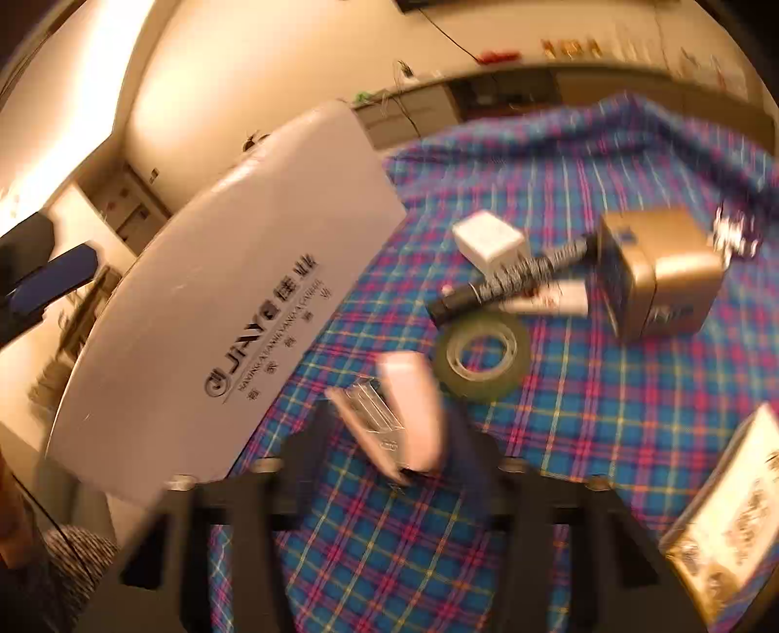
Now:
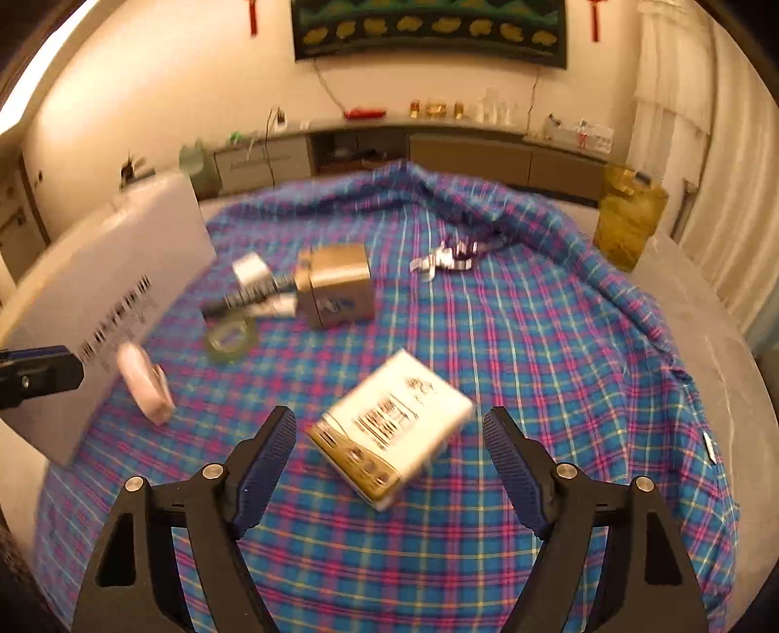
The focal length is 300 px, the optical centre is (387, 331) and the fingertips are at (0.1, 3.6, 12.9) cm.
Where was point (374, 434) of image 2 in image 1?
[737, 547]
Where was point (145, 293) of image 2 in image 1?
[309, 276]
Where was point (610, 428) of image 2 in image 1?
out of view
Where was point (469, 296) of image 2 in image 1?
[770, 298]
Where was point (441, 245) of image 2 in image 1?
[719, 216]
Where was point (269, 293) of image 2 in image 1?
[542, 276]
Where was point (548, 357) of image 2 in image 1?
out of view
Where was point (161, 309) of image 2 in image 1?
[336, 300]
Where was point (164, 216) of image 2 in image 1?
[322, 153]
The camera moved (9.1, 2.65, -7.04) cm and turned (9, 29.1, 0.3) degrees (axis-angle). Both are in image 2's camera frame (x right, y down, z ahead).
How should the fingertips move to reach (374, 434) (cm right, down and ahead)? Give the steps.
Same point in image 1: (737, 547)
Lens distortion: too large to triangulate
Depth by eye ≈ 11.8 cm
Right of the camera ≈ -0.6 cm
Down from the camera ≈ 4.2 cm
Offset = (right, down, depth) - fingertips = (-0.6, 4.2, 11.8) - (0.1, 3.6, 12.9) = (-0.7, 0.6, -1.1) cm
Is that point where the fingertips would close? yes
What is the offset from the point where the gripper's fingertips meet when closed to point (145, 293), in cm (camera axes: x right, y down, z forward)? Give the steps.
Same point in image 1: (309, 276)
Lens distortion: too large to triangulate
Depth by eye ≈ 20.5 cm
Right of the camera ≈ -22.0 cm
Down from the camera ≈ -3.5 cm
Offset = (right, down, depth) - fingertips = (-22.0, -3.5, 20.5) - (0.1, 3.6, 12.9) = (-22.1, -7.1, 7.6) cm
Is that point where the fingertips would close? no
